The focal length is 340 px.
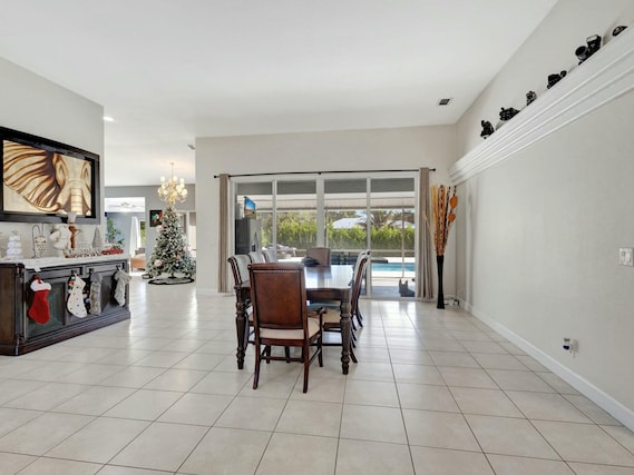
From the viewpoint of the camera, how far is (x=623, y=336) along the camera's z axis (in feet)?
7.25

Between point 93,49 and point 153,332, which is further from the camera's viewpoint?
point 153,332

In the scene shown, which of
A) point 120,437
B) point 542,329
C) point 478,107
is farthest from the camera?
point 478,107

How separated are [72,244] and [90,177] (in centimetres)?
105

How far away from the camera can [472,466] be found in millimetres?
1789

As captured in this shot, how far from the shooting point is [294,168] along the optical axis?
659cm

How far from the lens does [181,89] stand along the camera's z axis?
4.56m

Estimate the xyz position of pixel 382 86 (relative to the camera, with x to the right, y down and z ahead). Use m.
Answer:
(0.88, -2.03, 4.55)

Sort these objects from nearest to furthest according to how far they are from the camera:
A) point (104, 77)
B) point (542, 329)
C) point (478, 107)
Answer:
1. point (542, 329)
2. point (104, 77)
3. point (478, 107)

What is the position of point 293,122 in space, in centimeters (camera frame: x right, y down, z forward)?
(-42, -204, 600)

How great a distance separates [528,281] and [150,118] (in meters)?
5.91

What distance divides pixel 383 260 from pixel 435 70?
350cm

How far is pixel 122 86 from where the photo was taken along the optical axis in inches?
174

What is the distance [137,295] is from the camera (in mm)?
7136

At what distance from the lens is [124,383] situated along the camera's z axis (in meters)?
2.78

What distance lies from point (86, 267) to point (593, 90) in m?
5.30

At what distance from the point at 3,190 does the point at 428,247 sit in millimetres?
6034

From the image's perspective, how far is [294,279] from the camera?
2582 millimetres

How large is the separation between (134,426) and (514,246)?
3.92 meters

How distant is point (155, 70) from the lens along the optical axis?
4.03 meters

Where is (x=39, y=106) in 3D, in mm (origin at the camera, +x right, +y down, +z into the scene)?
(-3419, -1618, 4111)

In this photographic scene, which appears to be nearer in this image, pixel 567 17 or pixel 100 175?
pixel 567 17

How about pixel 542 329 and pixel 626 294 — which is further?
pixel 542 329
